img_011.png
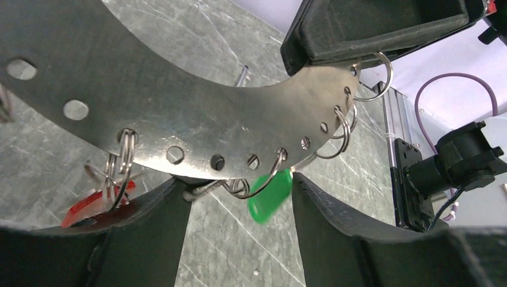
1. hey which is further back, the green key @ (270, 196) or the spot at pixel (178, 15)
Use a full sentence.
Between the green key @ (270, 196) and the spot at pixel (178, 15), the greater distance from the camera belongs to the spot at pixel (178, 15).
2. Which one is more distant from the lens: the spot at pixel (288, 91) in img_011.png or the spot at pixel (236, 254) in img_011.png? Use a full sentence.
Ranking the spot at pixel (288, 91) in img_011.png and the spot at pixel (236, 254) in img_011.png by depth, the farther comes out as the spot at pixel (236, 254) in img_011.png.
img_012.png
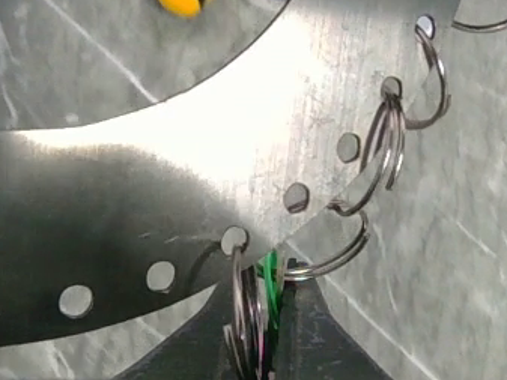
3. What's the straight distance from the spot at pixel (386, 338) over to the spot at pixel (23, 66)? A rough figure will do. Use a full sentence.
The direct distance between the spot at pixel (386, 338) and the spot at pixel (23, 66) works out to 21 cm.
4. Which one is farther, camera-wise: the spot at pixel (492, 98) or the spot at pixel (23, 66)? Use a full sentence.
Of the spot at pixel (492, 98) and the spot at pixel (23, 66), the camera is farther from the spot at pixel (492, 98).
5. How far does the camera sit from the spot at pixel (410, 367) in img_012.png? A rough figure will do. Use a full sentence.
The depth of the spot at pixel (410, 367) in img_012.png is 32 cm.
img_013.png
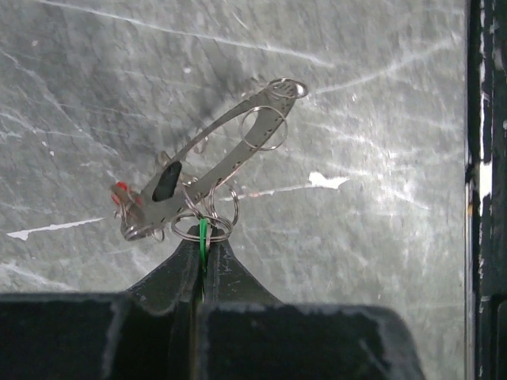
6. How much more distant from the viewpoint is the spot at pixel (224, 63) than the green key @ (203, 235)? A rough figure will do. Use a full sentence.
Compared with the green key @ (203, 235), the spot at pixel (224, 63) is farther from the lens by 16 cm.
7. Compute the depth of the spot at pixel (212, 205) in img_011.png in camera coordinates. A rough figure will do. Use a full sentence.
The spot at pixel (212, 205) in img_011.png appears at a camera distance of 30 cm.
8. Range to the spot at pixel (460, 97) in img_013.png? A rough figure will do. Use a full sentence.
The picture puts the spot at pixel (460, 97) in img_013.png at a depth of 30 cm.
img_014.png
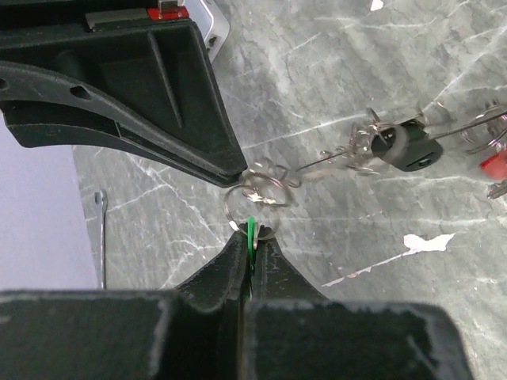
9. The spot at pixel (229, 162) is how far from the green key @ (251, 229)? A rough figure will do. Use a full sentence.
The green key @ (251, 229) and the spot at pixel (229, 162) are 4 cm apart.
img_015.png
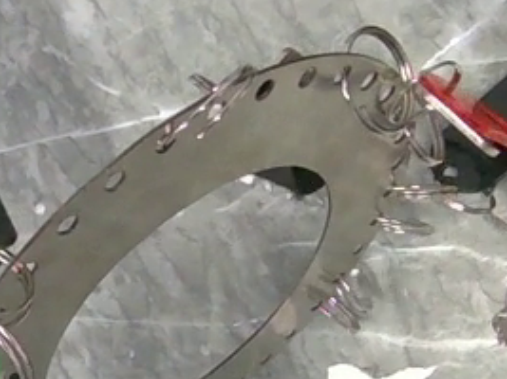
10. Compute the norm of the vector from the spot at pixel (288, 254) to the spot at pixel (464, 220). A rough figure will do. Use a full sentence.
The distance of the spot at pixel (288, 254) from the spot at pixel (464, 220) is about 6 cm.
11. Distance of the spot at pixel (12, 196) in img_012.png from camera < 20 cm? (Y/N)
Y
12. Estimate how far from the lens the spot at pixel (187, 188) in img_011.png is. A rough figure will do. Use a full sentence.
The distance from the camera to the spot at pixel (187, 188) in img_011.png is 13 cm.
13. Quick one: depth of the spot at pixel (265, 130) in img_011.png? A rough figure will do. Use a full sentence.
Measured from the camera, the spot at pixel (265, 130) in img_011.png is 8 cm away.
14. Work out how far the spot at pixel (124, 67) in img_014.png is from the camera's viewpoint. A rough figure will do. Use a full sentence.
Seen from the camera, the spot at pixel (124, 67) in img_014.png lies at a depth of 17 cm.
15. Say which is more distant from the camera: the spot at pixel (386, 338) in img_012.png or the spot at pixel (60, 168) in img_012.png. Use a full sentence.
When the spot at pixel (386, 338) in img_012.png and the spot at pixel (60, 168) in img_012.png are compared by camera distance, the farther is the spot at pixel (386, 338) in img_012.png.
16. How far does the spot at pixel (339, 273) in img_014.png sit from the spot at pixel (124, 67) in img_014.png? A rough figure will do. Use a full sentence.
The straight-line distance between the spot at pixel (124, 67) in img_014.png and the spot at pixel (339, 273) in img_014.png is 21 cm.
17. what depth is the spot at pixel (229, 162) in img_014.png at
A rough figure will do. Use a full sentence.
The spot at pixel (229, 162) in img_014.png has a depth from the camera of 17 cm.
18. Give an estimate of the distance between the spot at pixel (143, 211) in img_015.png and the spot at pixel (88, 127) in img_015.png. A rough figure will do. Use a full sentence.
The spot at pixel (88, 127) in img_015.png lies at a distance from the spot at pixel (143, 211) in img_015.png of about 19 cm.
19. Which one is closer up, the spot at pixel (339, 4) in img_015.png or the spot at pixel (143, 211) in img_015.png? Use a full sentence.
Between the spot at pixel (143, 211) in img_015.png and the spot at pixel (339, 4) in img_015.png, the nearer to the camera turns out to be the spot at pixel (143, 211) in img_015.png.
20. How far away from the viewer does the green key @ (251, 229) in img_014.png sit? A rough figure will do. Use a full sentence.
Along the camera's viewing axis, the green key @ (251, 229) in img_014.png is 14 cm out.
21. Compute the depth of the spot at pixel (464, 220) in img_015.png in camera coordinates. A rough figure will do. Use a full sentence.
The range from the camera to the spot at pixel (464, 220) in img_015.png is 27 cm.
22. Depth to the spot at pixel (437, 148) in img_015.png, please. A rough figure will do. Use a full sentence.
In camera coordinates, the spot at pixel (437, 148) in img_015.png has a depth of 26 cm.
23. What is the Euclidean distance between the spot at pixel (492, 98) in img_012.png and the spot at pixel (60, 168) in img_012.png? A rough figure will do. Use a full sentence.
The real-world distance between the spot at pixel (492, 98) in img_012.png and the spot at pixel (60, 168) in img_012.png is approximately 33 cm.
